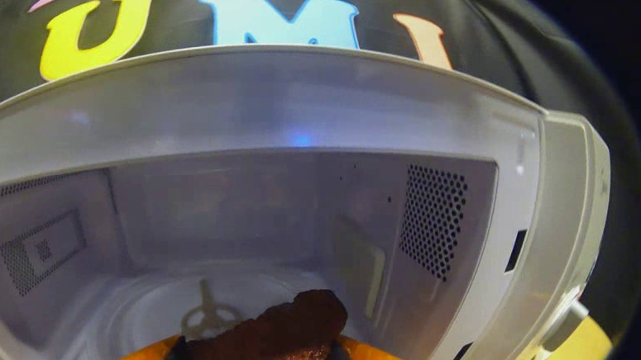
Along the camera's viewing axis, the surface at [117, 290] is twenty centimetres out.
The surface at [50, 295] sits eleven centimetres from the camera.
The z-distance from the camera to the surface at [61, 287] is thirteen centimetres.
